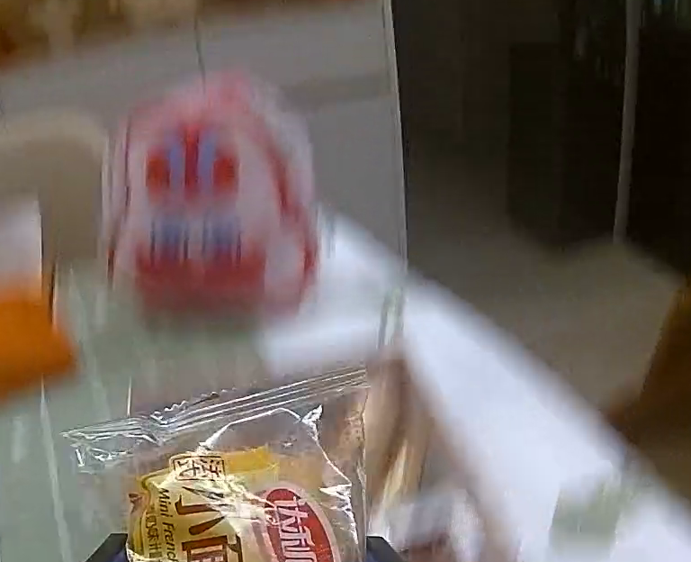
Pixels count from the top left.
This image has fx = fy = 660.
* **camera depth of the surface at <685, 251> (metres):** 2.15
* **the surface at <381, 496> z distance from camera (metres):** 0.39
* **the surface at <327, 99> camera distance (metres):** 1.48
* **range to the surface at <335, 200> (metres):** 1.58
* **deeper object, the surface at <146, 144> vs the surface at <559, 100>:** surface at <559, 100>
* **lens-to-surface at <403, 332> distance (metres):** 0.58
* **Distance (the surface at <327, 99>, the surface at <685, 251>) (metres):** 1.42
